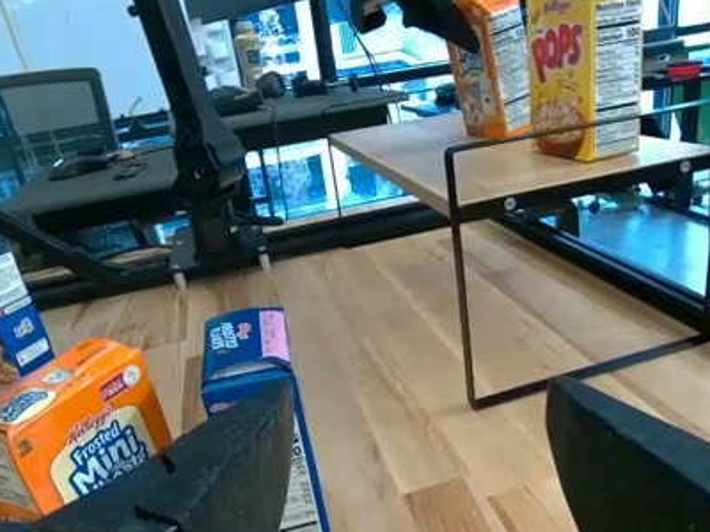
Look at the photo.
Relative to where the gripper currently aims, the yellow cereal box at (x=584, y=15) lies 12.2 cm to the right and 9.9 cm up.
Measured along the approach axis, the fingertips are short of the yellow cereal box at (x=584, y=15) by 31.1 cm.
